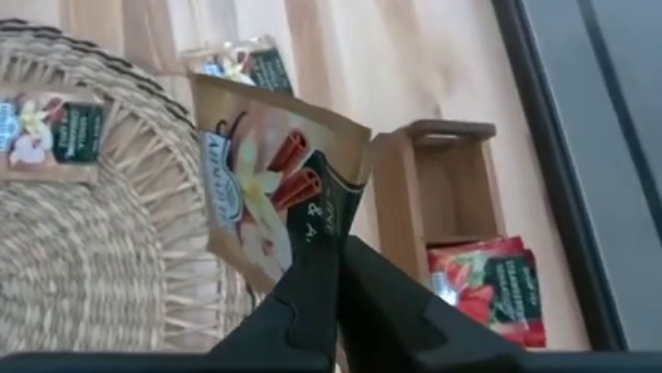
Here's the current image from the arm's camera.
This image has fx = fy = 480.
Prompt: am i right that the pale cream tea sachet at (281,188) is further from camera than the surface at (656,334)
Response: no

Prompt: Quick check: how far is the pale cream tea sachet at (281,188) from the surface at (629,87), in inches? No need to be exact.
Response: 83 inches

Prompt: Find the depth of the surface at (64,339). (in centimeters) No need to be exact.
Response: The surface at (64,339) sits about 27 centimeters away.

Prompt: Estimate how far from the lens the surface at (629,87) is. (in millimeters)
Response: 1876 millimeters.

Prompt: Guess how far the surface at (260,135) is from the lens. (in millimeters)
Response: Close to 122 millimeters.

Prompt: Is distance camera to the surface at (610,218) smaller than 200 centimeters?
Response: yes

